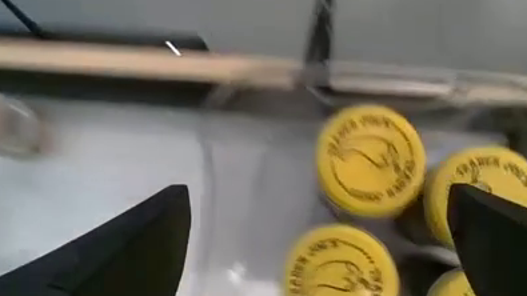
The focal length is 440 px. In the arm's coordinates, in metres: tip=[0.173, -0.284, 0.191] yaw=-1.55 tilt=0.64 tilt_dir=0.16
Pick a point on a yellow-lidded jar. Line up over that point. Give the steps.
Yellow-lidded jar: at (342, 278)
Going straight down, the gripper lands at: (326, 222)
Gap right in the image ≈ 0.006 m
Gap up in the image ≈ -0.024 m
Image right, in the arm's axes = (cos(yaw), sin(yaw)) = (cos(-1.55), sin(-1.55)) = (0.021, -1.000)
Image up, in the arm's axes = (-sin(yaw), cos(yaw)) = (1.000, 0.021)
Move = gap right × image right + gap up × image up = 0.006 × (0.021, -1.000) + (-0.024) × (1.000, 0.021) = (-0.024, -0.007) m
Goal = tip + move = (0.173, -0.284) + (-0.024, -0.007) = (0.149, -0.291) m
Distance to move = √((-0.024)² + (-0.007)²) = 0.025 m
Lined up before the move (within 0.02 m)? 0.025 ≥ 0.02, so no
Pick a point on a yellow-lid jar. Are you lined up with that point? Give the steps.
Yellow-lid jar: at (486, 167)
Going straight down, the gripper lands at: (326, 222)
Gap right in the image ≈ 0.070 m
Gap up in the image ≈ 0.023 m
Image right, in the arm's axes = (cos(yaw), sin(yaw)) = (cos(-1.55), sin(-1.55)) = (0.021, -1.000)
Image up, in the arm's axes = (-sin(yaw), cos(yaw)) = (1.000, 0.021)
Move = gap right × image right + gap up × image up = 0.070 × (0.021, -1.000) + 0.023 × (1.000, 0.021) = (0.024, -0.070) m
Goal = tip + move = (0.173, -0.284) + (0.024, -0.070) = (0.197, -0.354) m
Distance to move = √(0.024² + (-0.070)²) = 0.074 m
Lined up (within 0.02 m)? 0.074 ≥ 0.02, so no
